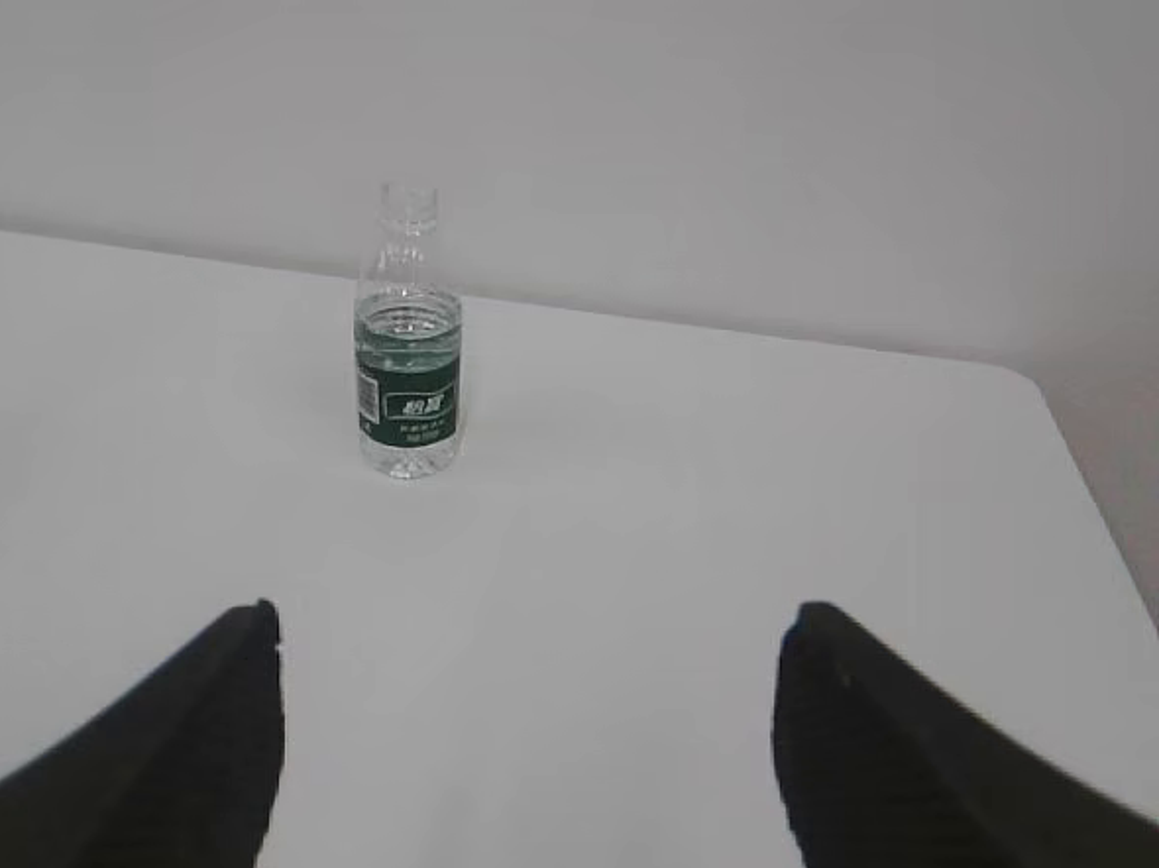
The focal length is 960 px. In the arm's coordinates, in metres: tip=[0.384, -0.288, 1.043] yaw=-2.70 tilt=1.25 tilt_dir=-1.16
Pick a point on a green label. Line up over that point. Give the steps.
Green label: at (405, 407)
Going straight down, the gripper lands: below the image
Error right in the image ≈ -0.036 m
Error up in the image ≈ 0.336 m
Image right, in the arm's axes = (cos(yaw), sin(yaw)) = (cos(-2.70), sin(-2.70)) = (-0.904, -0.427)
Image up, in the arm's axes = (-sin(yaw), cos(yaw)) = (0.427, -0.904)
Move = error right × image right + error up × image up = -0.036 × (-0.904, -0.427) + 0.336 × (0.427, -0.904) = (0.176, -0.288) m
Target = tip + move = (0.384, -0.288) + (0.176, -0.288) = (0.560, -0.576) m
Length of the move = √(0.176² + (-0.288)²) = 0.338 m
Lined up to begin with (within 0.02 m)? 0.338 ≥ 0.02, so no
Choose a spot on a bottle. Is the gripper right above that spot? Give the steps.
Bottle: at (405, 303)
Going straight down, the gripper lands: below the image
Error right in the image ≈ -0.037 m
Error up in the image ≈ 0.354 m
Image right, in the arm's axes = (cos(yaw), sin(yaw)) = (cos(-2.70), sin(-2.70)) = (-0.904, -0.427)
Image up, in the arm's axes = (-sin(yaw), cos(yaw)) = (0.427, -0.904)
Move = error right × image right + error up × image up = -0.037 × (-0.904, -0.427) + 0.354 × (0.427, -0.904) = (0.185, -0.304) m
Target = tip + move = (0.384, -0.288) + (0.185, -0.304) = (0.569, -0.592) m
Length of the move = √(0.185² + (-0.304)²) = 0.356 m
Lined up (within 0.02 m)? 0.356 ≥ 0.02, so no
